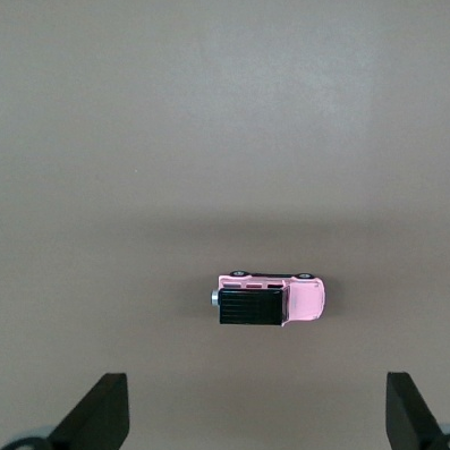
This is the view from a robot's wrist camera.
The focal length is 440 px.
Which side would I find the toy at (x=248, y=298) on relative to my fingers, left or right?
Should be left.
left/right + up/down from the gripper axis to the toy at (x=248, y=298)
It's 0.031 m to the left and 0.057 m down in the gripper's frame.
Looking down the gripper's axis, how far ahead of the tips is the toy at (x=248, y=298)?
0.317 m more.
